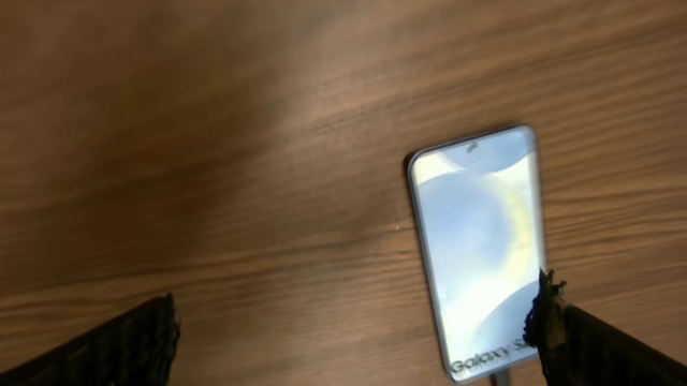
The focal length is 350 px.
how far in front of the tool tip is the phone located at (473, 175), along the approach That'd be 10.9 cm.
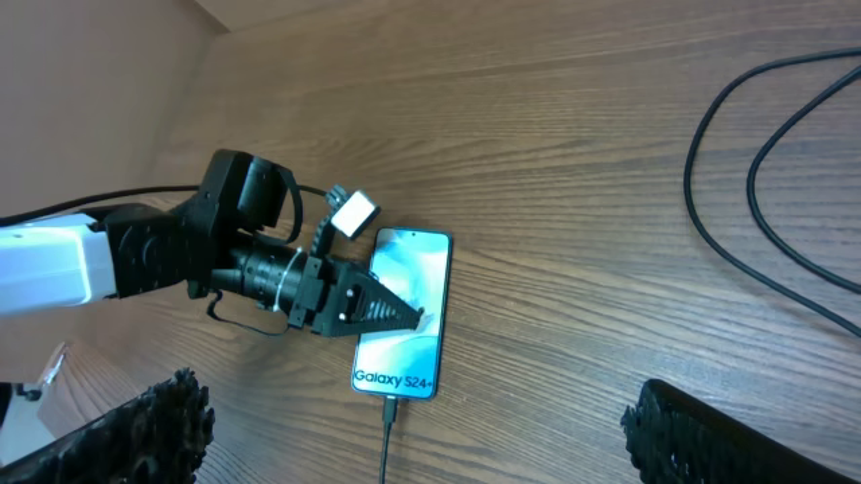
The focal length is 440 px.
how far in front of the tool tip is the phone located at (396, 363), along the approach That'd be 24.6 cm.
